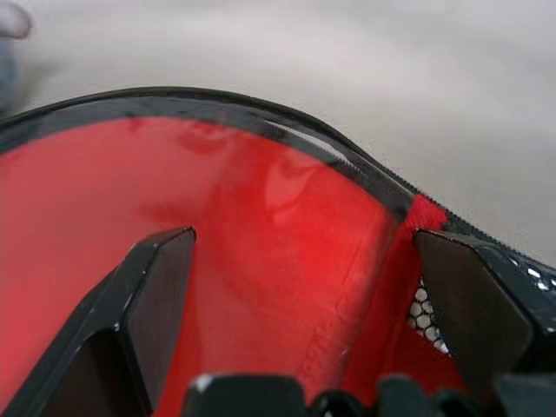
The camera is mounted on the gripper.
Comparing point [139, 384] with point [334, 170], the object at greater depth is point [334, 170].
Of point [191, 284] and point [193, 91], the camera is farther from point [193, 91].
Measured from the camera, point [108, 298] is 6.2 cm away.
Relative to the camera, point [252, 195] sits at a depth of 11.8 cm.
